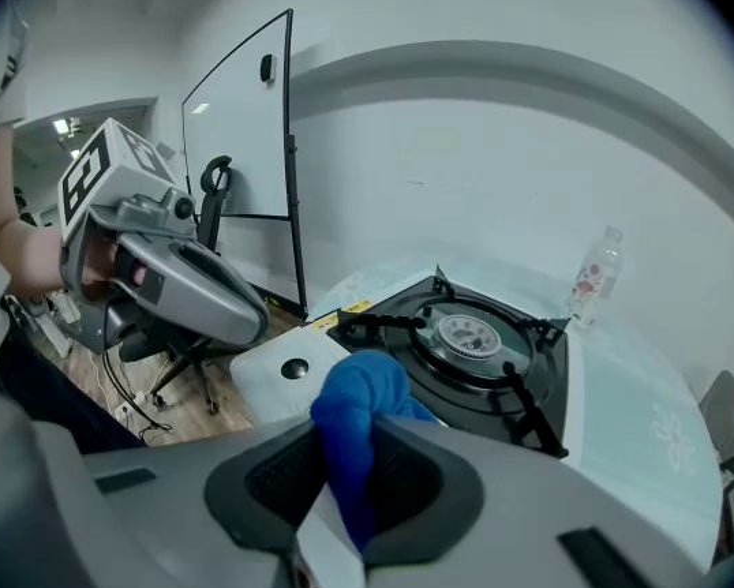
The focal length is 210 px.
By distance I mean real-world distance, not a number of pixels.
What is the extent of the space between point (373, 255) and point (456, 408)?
3.066 feet

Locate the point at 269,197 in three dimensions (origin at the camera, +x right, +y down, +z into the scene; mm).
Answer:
(-407, -418, 781)

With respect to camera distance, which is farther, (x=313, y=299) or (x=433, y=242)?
(x=313, y=299)

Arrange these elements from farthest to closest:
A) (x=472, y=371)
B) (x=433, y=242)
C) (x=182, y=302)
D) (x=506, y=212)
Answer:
(x=433, y=242)
(x=506, y=212)
(x=472, y=371)
(x=182, y=302)

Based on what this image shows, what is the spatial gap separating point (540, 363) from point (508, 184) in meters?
0.736

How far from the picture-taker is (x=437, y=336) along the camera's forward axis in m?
0.198

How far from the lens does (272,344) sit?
16.9cm

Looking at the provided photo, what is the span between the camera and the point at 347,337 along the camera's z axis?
0.612ft

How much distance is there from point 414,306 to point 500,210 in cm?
69.8

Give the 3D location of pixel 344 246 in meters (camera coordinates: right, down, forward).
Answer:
(-0.119, -0.256, 1.084)

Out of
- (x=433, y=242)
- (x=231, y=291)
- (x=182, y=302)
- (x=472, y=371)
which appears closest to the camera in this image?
(x=182, y=302)

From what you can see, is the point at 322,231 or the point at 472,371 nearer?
the point at 472,371

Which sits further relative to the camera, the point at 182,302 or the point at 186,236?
the point at 186,236

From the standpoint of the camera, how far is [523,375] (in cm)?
14.5

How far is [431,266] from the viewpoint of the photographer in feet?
1.976

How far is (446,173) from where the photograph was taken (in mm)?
716

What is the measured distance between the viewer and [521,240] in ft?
2.209

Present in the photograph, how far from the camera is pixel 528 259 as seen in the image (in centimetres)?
68.2

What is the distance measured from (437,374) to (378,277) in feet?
1.218

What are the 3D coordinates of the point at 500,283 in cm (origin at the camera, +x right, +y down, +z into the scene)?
(38.0, -3.5, 53.9)

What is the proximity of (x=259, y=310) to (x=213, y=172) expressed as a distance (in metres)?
1.060

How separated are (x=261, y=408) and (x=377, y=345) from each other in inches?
4.21

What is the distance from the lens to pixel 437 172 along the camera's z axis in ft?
2.397
